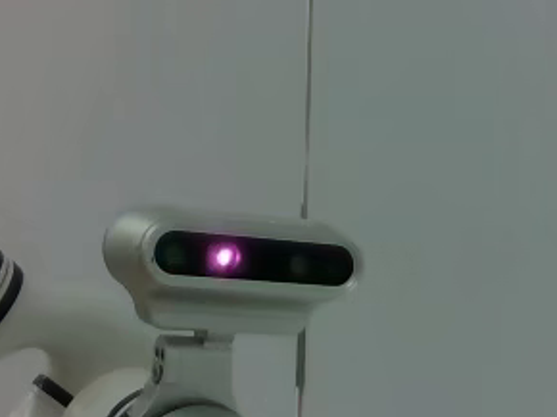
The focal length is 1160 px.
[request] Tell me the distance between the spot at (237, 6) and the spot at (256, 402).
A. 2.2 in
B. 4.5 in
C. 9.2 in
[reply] C. 9.2 in
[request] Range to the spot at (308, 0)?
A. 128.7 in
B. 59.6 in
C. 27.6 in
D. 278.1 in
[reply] C. 27.6 in
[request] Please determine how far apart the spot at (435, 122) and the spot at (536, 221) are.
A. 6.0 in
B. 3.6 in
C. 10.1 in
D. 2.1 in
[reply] B. 3.6 in
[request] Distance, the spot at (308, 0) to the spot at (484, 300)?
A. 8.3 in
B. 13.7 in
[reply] A. 8.3 in
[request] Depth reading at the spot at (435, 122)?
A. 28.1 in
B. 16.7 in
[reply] A. 28.1 in
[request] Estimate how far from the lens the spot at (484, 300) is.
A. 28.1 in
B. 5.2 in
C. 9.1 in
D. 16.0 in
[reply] A. 28.1 in
